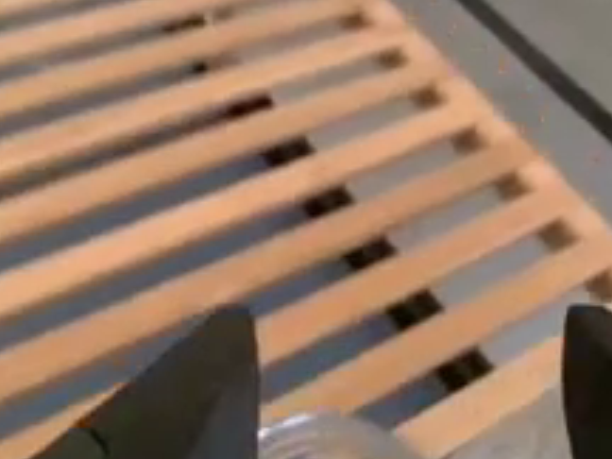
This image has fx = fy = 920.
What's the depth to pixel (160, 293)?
303 millimeters.

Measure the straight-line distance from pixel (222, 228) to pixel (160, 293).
37 millimeters.

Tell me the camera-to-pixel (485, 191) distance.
370 millimeters.

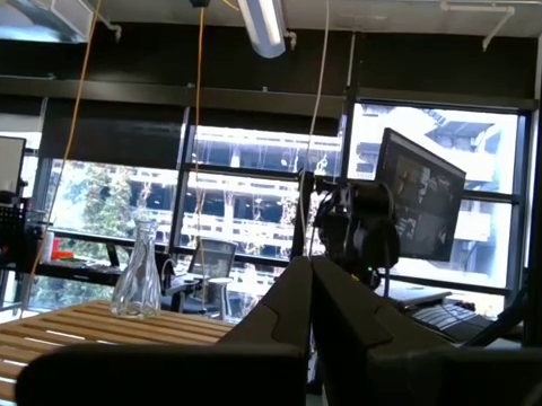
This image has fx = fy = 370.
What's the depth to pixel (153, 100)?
3412 millimeters.

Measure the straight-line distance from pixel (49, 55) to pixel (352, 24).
2884 millimeters.

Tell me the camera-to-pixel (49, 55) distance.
3512 millimeters.

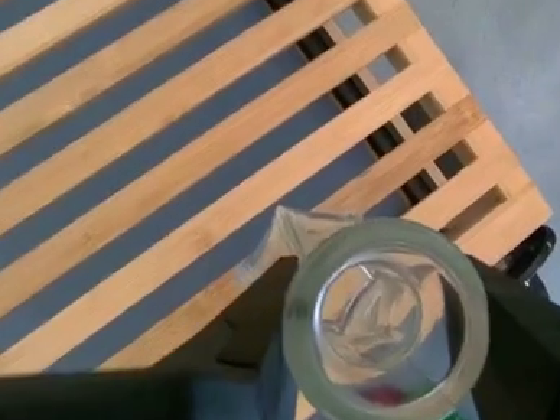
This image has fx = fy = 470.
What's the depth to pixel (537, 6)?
1299 millimeters.

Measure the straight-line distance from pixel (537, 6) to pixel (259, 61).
1436 millimeters.

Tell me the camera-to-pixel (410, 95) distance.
213 millimeters.

